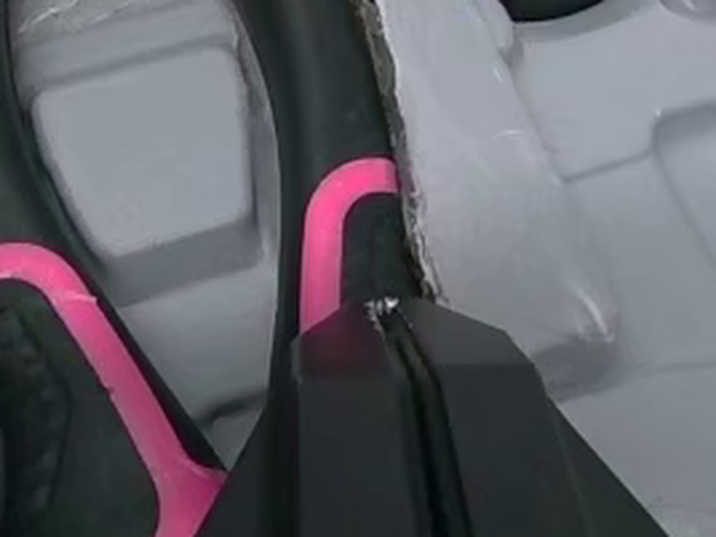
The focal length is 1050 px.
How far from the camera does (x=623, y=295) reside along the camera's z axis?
12.2 centimetres

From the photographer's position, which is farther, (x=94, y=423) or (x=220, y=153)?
(x=220, y=153)

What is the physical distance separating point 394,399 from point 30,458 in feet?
0.149

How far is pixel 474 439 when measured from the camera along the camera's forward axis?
0.071 metres

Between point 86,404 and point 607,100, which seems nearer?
point 86,404

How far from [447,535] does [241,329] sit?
0.199 feet

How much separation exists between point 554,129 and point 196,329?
5.0 cm

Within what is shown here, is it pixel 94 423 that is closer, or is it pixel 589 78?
pixel 94 423

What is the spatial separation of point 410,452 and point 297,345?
0.023 metres

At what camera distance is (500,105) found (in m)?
0.124

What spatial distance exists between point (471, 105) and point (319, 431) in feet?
0.208

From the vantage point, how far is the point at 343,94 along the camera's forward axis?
0.121 metres

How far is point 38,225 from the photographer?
11.4cm

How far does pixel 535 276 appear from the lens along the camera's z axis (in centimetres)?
11.9

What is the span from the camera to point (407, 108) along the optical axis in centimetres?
12.4

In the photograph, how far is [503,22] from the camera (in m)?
0.134

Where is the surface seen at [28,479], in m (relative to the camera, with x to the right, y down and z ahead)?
(-0.033, 0.021, 0.102)

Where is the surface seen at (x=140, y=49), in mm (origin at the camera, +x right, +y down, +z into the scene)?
(-28, -29, 136)

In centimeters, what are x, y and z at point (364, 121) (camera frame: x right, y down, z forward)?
(0.1, -1.7, 12.0)

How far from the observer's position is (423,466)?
2.75 inches
